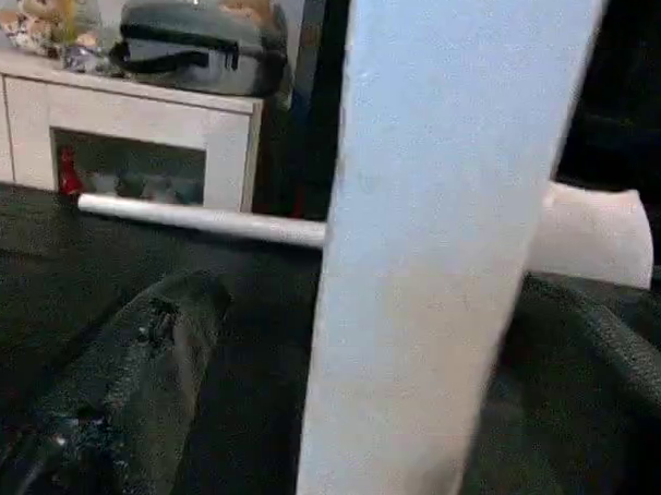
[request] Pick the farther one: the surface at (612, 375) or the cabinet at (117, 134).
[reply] the cabinet at (117, 134)
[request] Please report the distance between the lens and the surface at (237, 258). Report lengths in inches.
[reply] about 20.6 in
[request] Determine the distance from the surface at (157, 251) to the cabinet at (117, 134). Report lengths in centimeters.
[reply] about 19.0 cm
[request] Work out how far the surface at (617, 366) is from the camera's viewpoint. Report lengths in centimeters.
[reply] about 6.4 cm
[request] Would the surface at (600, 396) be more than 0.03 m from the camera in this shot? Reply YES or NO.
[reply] YES
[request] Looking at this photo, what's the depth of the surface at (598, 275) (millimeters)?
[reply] about 612 mm
